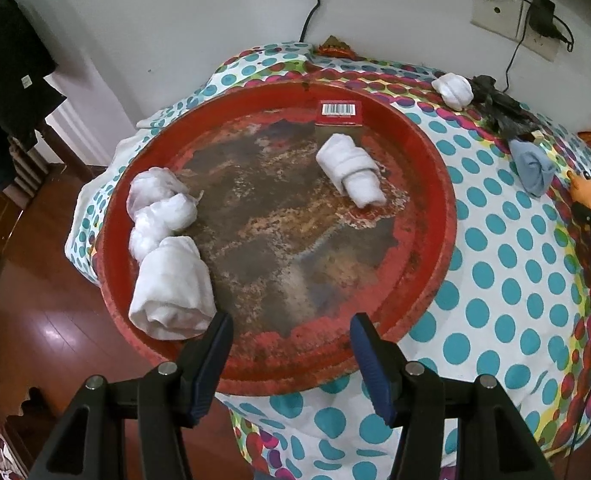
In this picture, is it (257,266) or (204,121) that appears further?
(204,121)

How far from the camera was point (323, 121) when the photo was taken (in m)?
0.221

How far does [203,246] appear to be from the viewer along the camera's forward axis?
0.223 meters

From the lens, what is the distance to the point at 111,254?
199 mm

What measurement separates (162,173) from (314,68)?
0.292 m

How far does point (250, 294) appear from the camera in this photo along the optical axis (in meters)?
0.197

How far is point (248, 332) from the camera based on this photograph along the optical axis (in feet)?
0.598

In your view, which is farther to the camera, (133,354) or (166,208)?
(133,354)

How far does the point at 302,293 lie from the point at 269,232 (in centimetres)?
6.1

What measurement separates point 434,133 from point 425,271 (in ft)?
0.622

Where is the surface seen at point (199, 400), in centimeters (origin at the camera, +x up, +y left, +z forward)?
(-4.9, 2.9, 6.5)

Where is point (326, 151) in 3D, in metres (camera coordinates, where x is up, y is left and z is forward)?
(0.074, -0.026, 0.210)

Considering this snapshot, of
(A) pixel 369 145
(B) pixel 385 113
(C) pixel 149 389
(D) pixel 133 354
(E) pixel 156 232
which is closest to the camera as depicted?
(C) pixel 149 389

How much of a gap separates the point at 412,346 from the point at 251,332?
0.118 meters

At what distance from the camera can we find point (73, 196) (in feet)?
4.147

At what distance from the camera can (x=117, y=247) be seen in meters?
0.211

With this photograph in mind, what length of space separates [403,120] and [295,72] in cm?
21.0

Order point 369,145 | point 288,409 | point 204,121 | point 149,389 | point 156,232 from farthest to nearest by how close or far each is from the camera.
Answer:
1. point 204,121
2. point 369,145
3. point 156,232
4. point 288,409
5. point 149,389

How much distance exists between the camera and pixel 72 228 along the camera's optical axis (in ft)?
1.484

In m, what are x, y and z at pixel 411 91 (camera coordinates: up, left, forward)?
(0.214, -0.166, 0.306)

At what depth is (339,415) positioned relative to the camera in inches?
5.71

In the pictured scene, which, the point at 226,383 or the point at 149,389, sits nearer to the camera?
the point at 149,389

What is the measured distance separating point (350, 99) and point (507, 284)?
244mm
